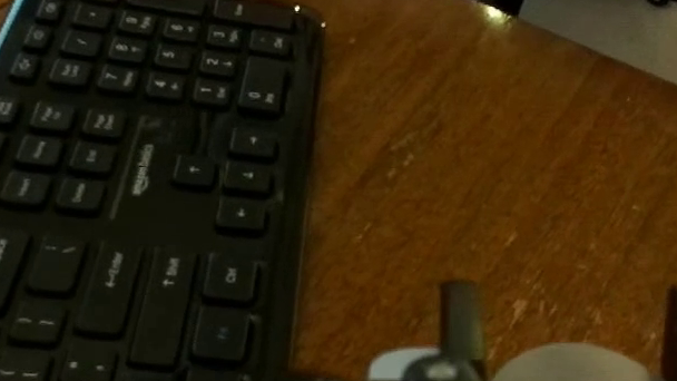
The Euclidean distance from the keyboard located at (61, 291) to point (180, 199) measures 5.7 cm.
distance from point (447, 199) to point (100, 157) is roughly 13.9 cm
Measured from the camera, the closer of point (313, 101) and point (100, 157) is point (100, 157).
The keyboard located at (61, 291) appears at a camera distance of 28.1 cm.
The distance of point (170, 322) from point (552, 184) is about 17.6 cm.
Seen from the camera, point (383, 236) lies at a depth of 33.1 cm.
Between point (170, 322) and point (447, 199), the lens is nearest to point (170, 322).
